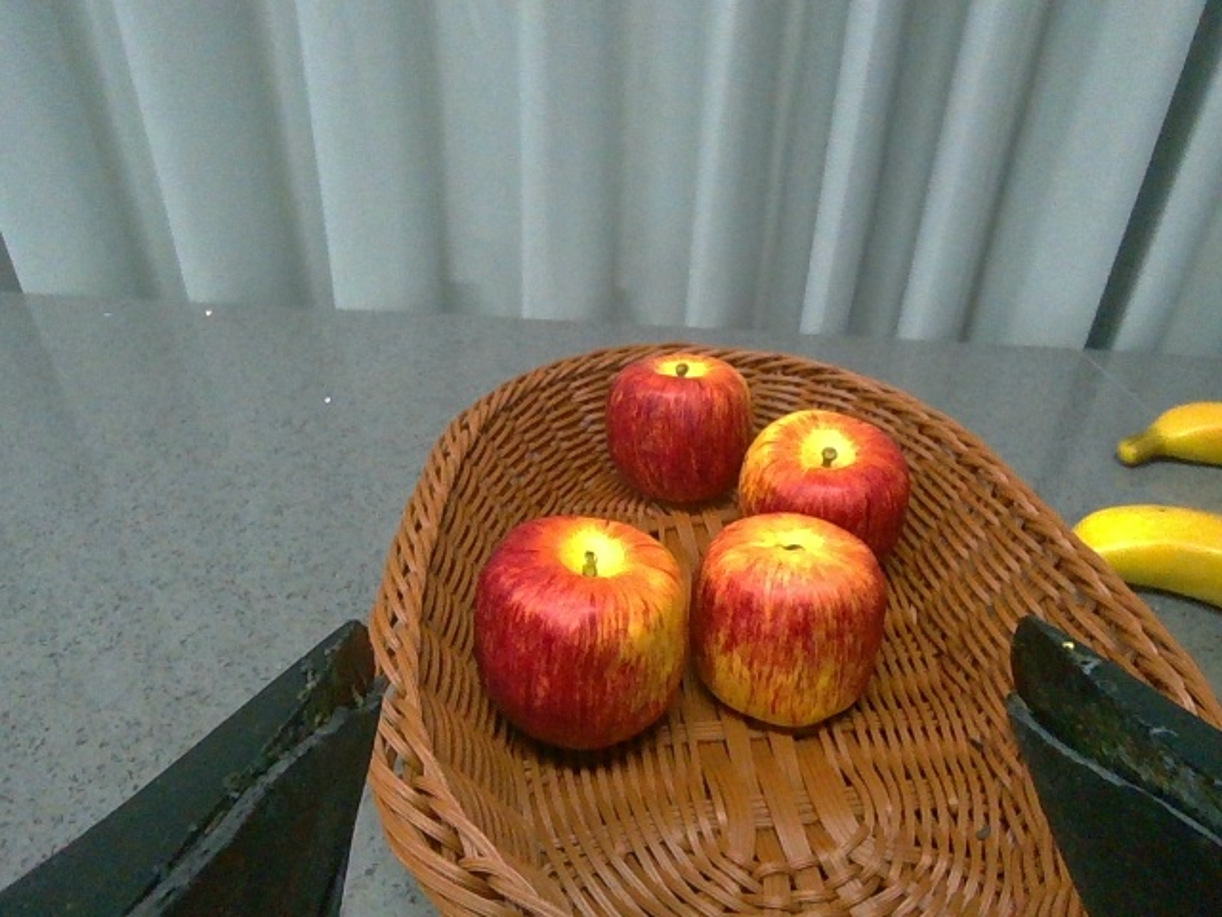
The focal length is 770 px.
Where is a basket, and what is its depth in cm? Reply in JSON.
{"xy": [902, 807], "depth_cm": 23.5}
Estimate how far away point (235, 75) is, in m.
0.602
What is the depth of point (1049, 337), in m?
0.649
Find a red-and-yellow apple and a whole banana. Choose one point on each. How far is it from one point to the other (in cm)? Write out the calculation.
Red-and-yellow apple: at (676, 405), depth ≈ 33.9 cm
Whole banana: at (1159, 545), depth ≈ 34.1 cm
Gap in the image plane ≈ 22.8 cm
Depth gap = 34.1 − 33.9 = 0.2 cm
Distance = √(gap in the image plane² + depth gap²) = √(22.8² + 0.2²) = 22.8 cm
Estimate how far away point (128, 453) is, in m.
0.439
